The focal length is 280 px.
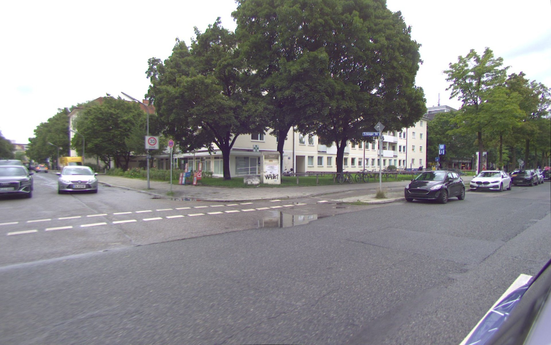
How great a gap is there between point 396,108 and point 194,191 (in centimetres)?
1461

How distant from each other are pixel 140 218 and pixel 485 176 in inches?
874

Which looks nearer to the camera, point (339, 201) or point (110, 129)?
point (339, 201)

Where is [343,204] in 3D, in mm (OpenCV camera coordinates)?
(3106, 1441, 12245)

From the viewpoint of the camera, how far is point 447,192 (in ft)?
41.6

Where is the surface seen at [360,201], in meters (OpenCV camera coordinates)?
(3.98, 1.39, 12.73)

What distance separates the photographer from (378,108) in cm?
1913

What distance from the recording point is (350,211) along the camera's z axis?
33.5ft

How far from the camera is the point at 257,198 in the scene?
45.3 feet

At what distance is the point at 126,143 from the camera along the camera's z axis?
38.5 meters

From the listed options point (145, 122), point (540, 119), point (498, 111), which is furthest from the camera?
point (540, 119)

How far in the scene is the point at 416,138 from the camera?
64778 mm

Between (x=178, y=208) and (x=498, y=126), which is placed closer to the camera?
(x=178, y=208)

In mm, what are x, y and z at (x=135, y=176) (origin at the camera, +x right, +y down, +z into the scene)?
(-15445, 819, 32190)

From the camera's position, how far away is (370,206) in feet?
37.3

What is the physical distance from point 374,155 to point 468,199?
132ft

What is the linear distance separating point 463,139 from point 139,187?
76.0m

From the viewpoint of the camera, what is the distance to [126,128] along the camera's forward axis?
138ft

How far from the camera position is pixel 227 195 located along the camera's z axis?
14602mm

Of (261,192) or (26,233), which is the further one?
(261,192)

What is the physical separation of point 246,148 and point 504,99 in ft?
81.3

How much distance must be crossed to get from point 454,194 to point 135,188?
19123mm

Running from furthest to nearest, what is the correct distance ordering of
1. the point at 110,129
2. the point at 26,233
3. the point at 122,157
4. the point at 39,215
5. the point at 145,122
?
the point at 122,157 → the point at 110,129 → the point at 145,122 → the point at 39,215 → the point at 26,233
